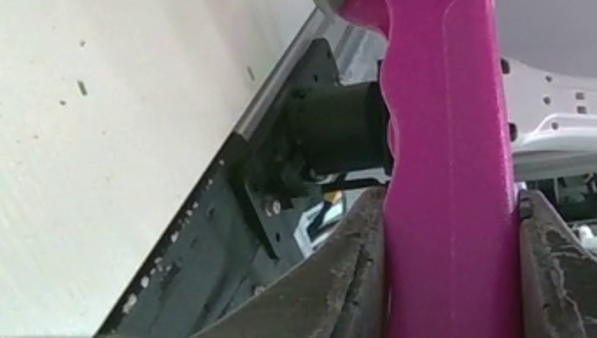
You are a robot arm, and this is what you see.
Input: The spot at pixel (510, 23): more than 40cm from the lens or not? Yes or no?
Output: Yes.
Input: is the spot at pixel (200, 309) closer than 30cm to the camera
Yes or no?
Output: No.
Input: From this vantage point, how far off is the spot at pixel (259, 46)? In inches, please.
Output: 21.2in.
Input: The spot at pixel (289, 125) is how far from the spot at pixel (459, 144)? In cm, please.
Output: 39.9cm.
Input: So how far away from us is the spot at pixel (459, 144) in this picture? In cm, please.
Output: 12.7cm.
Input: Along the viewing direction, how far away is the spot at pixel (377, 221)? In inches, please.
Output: 4.8in.
